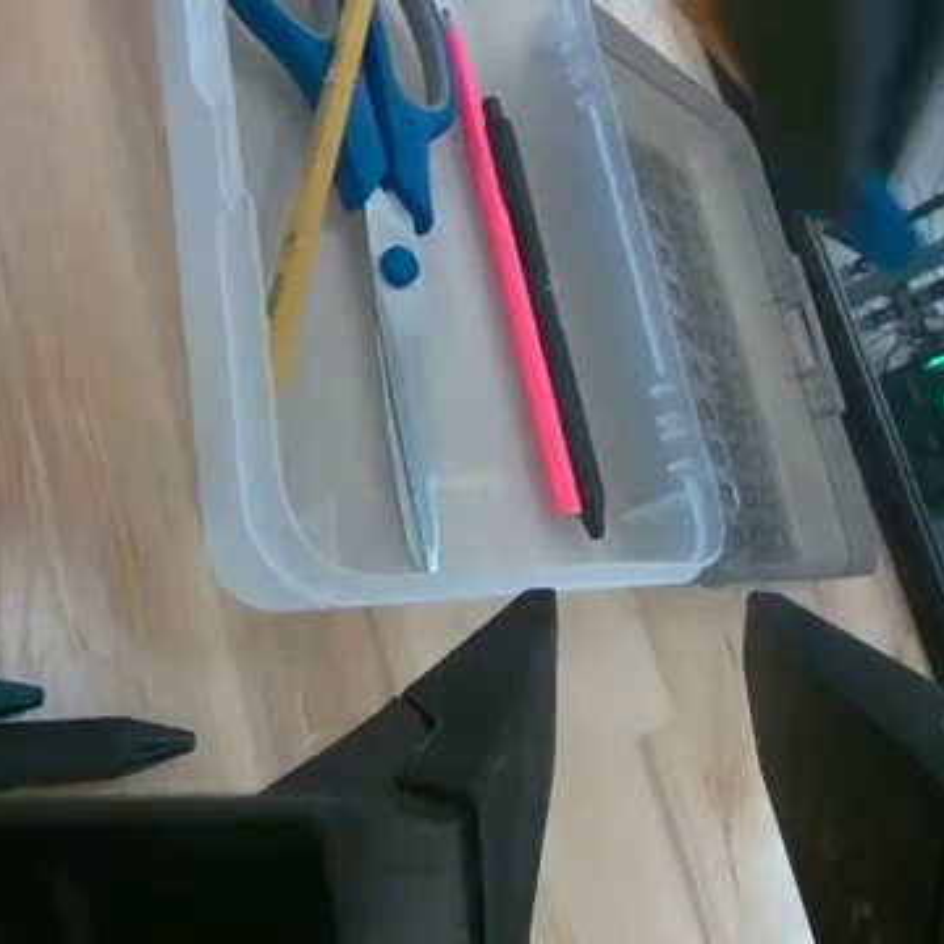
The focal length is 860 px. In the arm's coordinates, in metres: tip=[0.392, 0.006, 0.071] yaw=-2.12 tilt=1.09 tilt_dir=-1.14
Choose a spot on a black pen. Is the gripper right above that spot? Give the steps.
Black pen: at (546, 342)
Going straight down, the gripper lands at: (281, 716)
Error right in the image: about 0.059 m
Error up in the image: about 0.115 m
Image right, in the arm's axes = (cos(yaw), sin(yaw)) = (cos(-2.12), sin(-2.12)) = (-0.522, -0.853)
Image up, in the arm's axes = (-sin(yaw), cos(yaw)) = (0.853, -0.522)
Move = error right * image right + error up * image up = 0.059 * (-0.522, -0.853) + 0.115 * (0.853, -0.522) = (0.067, -0.110) m
Target = tip + move = (0.392, 0.006) + (0.067, -0.110) = (0.459, -0.104) m
Length of the move = sqrt(0.067^2 + (-0.110)^2) = 0.129 m
Lined up (within 0.02 m)? 0.129 >= 0.02, so no
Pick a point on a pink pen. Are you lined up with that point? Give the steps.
Pink pen: at (520, 289)
Going straight down, the gripper lands at: (281, 716)
Error right in the image: about 0.047 m
Error up in the image: about 0.128 m
Image right, in the arm's axes = (cos(yaw), sin(yaw)) = (cos(-2.12), sin(-2.12)) = (-0.522, -0.853)
Image up, in the arm's axes = (-sin(yaw), cos(yaw)) = (0.853, -0.522)
Move = error right * image right + error up * image up = 0.047 * (-0.522, -0.853) + 0.128 * (0.853, -0.522) = (0.085, -0.107) m
Target = tip + move = (0.392, 0.006) + (0.085, -0.107) = (0.477, -0.101) m
Length of the move = sqrt(0.085^2 + (-0.107)^2) = 0.137 m
Lined up (within 0.02 m)? 0.137 >= 0.02, so no
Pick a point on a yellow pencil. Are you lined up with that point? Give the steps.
Yellow pencil: at (313, 182)
Going straight down, the gripper lands at: (281, 716)
Error right in the image: about -0.021 m (measured in the arm's xy plane; from this camera angle, the point appears right of the landing spot)
Error up in the image: about 0.116 m
Image right, in the arm's axes = (cos(yaw), sin(yaw)) = (cos(-2.12), sin(-2.12)) = (-0.522, -0.853)
Image up, in the arm's axes = (-sin(yaw), cos(yaw)) = (0.853, -0.522)
Move = error right * image right + error up * image up = -0.021 * (-0.522, -0.853) + 0.116 * (0.853, -0.522) = (0.110, -0.043) m
Target = tip + move = (0.392, 0.006) + (0.110, -0.043) = (0.502, -0.037) m
Length of the move = sqrt(0.110^2 + (-0.043)^2) = 0.118 m
Lined up (within 0.02 m)? 0.118 >= 0.02, so no
